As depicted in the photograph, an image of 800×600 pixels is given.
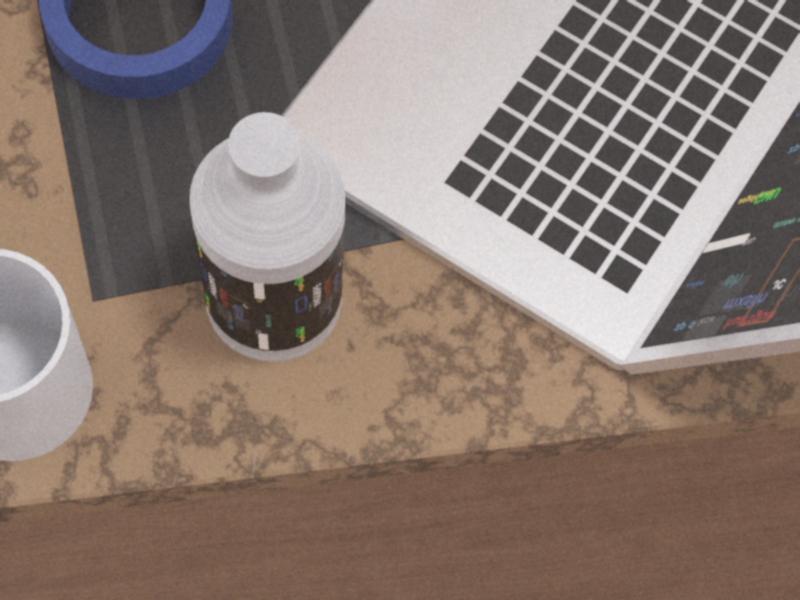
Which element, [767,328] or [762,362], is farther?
[762,362]

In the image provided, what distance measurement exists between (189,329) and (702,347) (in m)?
0.257

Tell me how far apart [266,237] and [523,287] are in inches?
6.95

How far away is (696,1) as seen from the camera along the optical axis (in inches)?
37.30

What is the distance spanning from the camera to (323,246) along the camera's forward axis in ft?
2.514

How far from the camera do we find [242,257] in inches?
29.88

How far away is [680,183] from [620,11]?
0.349 feet

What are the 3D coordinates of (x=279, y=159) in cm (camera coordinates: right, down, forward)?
(-5.0, -5.9, 72.4)

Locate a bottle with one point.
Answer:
(270, 239)

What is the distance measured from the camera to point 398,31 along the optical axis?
0.932 metres

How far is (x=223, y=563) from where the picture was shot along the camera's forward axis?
158.5 centimetres

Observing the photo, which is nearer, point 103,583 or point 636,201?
point 636,201

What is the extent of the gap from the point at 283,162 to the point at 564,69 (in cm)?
25.5

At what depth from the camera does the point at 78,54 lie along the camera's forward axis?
0.905 metres

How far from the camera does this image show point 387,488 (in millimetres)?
1619

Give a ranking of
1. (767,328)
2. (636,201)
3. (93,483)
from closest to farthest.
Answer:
(767,328) < (93,483) < (636,201)

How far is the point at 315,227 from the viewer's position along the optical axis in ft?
2.491

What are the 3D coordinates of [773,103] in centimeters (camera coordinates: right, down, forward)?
(19.9, -10.5, 92.6)
